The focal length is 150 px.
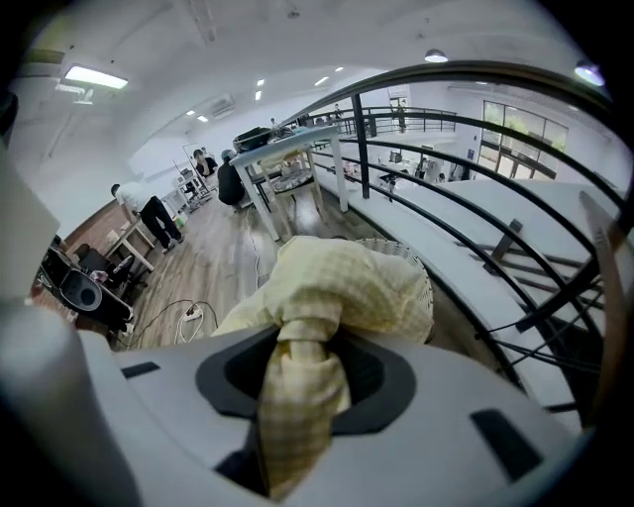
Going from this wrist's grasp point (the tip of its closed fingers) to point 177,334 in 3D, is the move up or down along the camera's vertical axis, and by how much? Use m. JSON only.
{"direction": "down", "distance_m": 0.587}

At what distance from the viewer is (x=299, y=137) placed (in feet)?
2.737

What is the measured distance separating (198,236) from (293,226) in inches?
63.95

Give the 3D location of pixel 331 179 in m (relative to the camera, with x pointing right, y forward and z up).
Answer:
(0.288, 1.765, 0.927)

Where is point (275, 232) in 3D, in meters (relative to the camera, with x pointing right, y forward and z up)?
(-0.288, 1.300, 0.186)

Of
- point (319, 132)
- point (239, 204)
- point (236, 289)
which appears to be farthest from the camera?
point (239, 204)

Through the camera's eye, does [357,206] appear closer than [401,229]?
No

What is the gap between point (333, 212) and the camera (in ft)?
4.690

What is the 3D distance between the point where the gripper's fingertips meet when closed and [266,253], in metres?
1.216

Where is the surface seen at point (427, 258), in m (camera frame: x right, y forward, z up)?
(0.679, 0.725, -0.033)

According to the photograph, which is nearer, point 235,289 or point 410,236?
point 410,236

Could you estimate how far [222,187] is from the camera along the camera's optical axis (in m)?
1.805

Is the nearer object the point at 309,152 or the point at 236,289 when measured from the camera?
the point at 309,152

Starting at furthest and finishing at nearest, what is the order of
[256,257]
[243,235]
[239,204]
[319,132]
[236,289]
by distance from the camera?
[239,204]
[243,235]
[256,257]
[236,289]
[319,132]

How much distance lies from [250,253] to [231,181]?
3.900ft

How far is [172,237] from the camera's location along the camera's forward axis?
208.9 cm

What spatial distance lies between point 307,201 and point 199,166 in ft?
7.156

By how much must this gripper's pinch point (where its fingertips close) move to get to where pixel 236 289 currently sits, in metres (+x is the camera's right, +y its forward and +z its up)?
(-0.546, 0.965, -0.227)

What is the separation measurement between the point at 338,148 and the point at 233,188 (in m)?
1.511

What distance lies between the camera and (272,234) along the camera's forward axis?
130.4 centimetres

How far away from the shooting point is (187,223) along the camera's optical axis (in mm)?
2683

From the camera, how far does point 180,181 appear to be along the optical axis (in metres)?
3.678

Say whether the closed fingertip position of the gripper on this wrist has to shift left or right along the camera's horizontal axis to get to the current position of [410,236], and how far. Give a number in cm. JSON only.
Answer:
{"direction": "right", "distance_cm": 67.3}

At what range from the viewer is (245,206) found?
2.096m

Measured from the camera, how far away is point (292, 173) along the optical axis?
1.232m

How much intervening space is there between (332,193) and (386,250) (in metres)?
1.273

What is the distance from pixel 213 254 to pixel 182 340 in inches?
36.49
